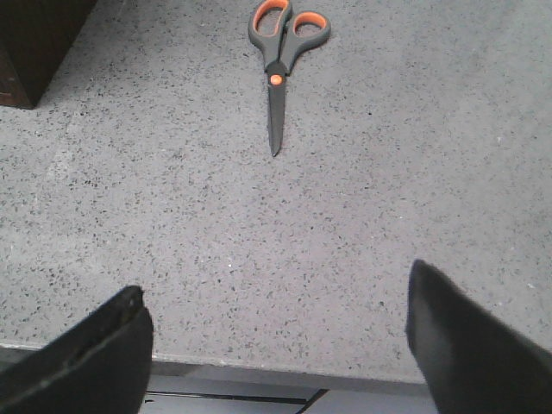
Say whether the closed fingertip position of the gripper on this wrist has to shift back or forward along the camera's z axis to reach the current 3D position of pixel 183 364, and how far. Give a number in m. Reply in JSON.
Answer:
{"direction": "forward", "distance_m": 0.121}

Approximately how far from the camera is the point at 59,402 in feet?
0.232

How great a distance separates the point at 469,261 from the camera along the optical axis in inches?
11.66

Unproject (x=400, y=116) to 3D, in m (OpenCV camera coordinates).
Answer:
(0.111, -0.070, 0.371)

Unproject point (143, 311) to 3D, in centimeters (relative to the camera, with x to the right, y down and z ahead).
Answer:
(-3.3, 2.9, 10.8)

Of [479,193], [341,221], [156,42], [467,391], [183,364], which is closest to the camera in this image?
[467,391]

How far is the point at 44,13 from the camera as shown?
1.040 ft

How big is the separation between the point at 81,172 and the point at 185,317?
129mm

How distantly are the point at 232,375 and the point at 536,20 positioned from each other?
1.688 ft

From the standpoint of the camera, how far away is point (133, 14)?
0.405 m

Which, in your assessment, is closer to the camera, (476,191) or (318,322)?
(318,322)

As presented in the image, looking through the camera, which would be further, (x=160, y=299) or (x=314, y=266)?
(x=314, y=266)

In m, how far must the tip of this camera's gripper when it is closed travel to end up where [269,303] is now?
0.149

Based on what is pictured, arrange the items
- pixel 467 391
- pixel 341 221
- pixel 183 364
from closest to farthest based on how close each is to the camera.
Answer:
pixel 467 391, pixel 183 364, pixel 341 221

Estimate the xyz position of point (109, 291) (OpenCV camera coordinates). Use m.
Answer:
(-0.098, 0.056, 0.254)

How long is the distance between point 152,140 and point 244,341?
0.542ft

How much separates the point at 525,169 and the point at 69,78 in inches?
14.94

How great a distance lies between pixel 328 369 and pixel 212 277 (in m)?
0.088

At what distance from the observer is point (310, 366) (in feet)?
0.800

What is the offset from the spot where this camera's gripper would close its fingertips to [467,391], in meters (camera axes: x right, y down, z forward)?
(0.036, 0.007, -0.030)

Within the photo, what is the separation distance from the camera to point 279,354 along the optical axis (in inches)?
9.66

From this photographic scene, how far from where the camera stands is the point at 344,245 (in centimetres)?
29.1

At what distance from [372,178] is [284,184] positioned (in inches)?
2.75

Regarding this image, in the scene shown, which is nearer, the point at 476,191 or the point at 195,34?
the point at 476,191

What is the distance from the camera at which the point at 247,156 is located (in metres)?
0.325

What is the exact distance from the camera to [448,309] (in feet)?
0.305

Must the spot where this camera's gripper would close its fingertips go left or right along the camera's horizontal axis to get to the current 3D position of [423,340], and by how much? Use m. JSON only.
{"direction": "right", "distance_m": 0.034}
